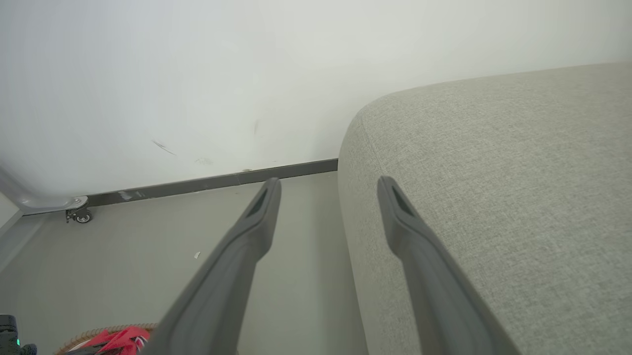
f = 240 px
[INFO] closest to lens, the spot at pixel (475, 140) or the spot at pixel (61, 43): the spot at pixel (475, 140)
[INFO] dark baseboard in frame: yes
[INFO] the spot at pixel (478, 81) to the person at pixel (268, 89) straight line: person not found
[INFO] point-to-point distance the spot at pixel (428, 57)–the spot at pixel (382, 303): 21 in
[INFO] small caster visible: yes
